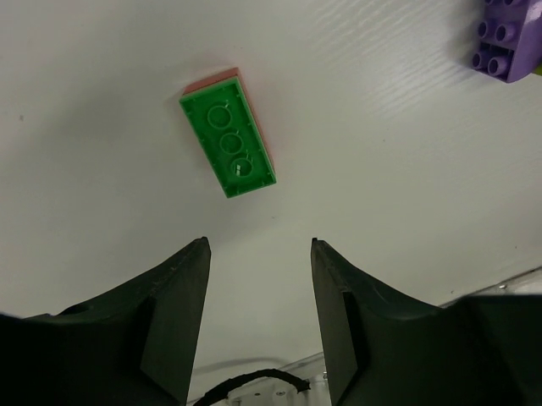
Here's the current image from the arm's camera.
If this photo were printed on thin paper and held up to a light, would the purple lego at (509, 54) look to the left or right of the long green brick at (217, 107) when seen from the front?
right

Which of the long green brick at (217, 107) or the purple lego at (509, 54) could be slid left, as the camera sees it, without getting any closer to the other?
the long green brick

